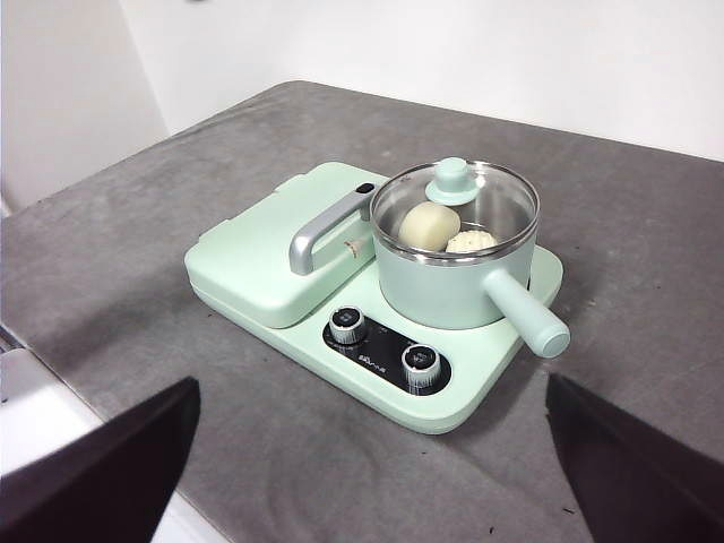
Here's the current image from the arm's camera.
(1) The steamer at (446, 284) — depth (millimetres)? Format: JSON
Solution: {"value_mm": 440}
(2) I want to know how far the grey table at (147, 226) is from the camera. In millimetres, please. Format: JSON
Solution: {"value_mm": 772}
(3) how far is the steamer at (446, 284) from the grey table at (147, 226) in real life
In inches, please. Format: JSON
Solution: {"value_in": 20.7}
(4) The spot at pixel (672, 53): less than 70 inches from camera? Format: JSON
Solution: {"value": true}
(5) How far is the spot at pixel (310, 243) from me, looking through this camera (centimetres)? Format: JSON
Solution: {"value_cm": 49.8}
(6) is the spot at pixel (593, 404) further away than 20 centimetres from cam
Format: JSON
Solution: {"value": false}
